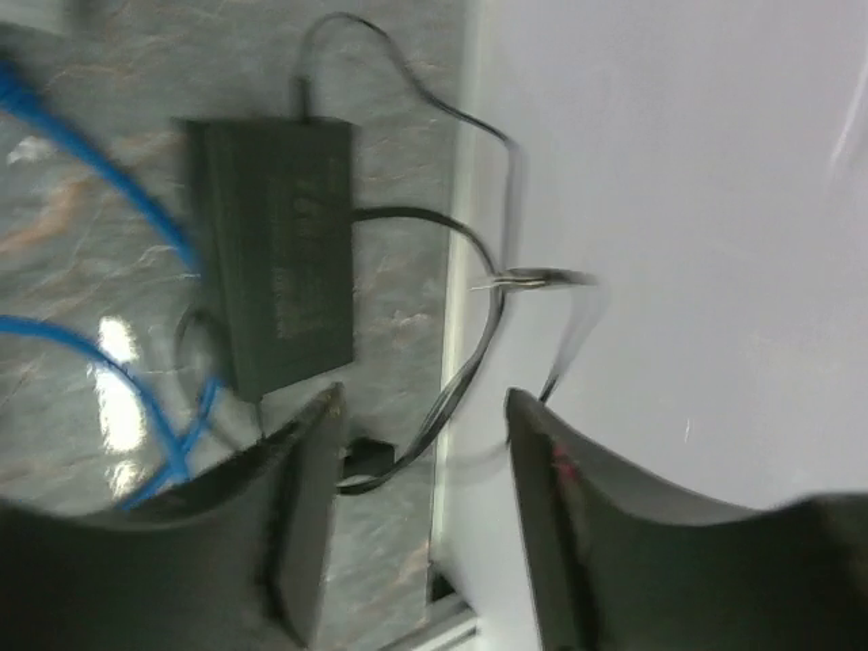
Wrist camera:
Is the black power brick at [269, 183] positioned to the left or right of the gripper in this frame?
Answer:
left
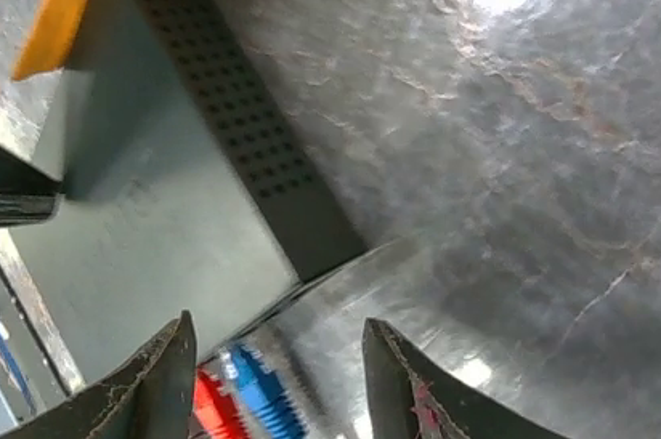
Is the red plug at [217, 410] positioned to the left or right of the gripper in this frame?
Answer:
left
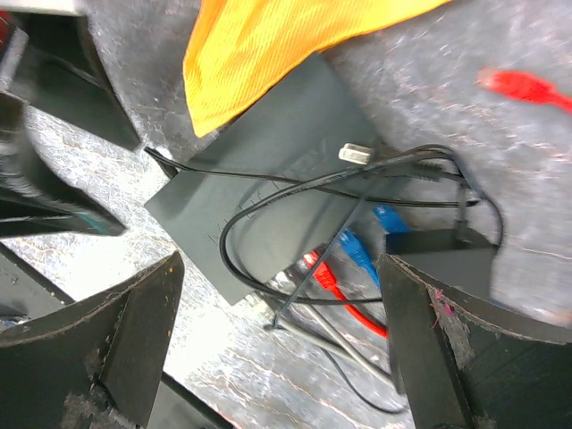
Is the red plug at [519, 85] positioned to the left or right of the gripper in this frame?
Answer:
right
